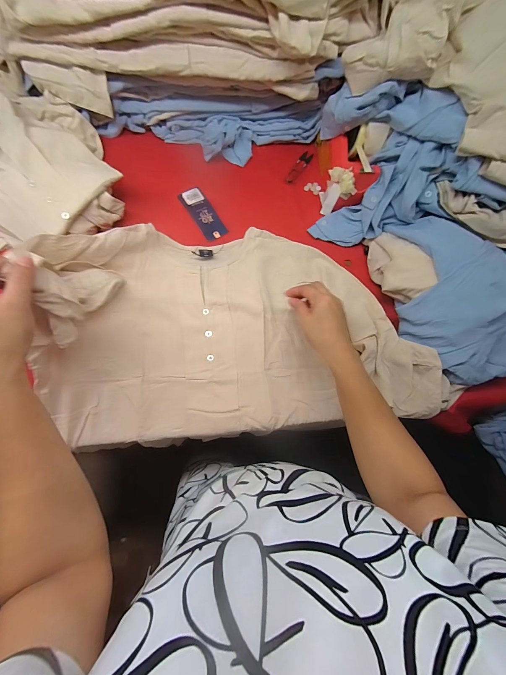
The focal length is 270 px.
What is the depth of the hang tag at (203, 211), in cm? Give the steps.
Endpoints: (187, 190), (220, 238)
Real size ≈ 11.4 cm
Size in pixels = √((220 - 187)² + (238 - 190)²) = 58 px
Depth = focal length × real size / size in pixels = 270 × 11.4 / 58 = 53.1 cm
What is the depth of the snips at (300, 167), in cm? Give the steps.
Endpoints: (310, 152), (286, 183)
Real size ≈ 8.5 cm
Size in pixels = √((310 - 286)² + (183 - 152)²) = 39 px
Depth = focal length × real size / size in pixels = 270 × 8.5 / 39 = 58.8 cm
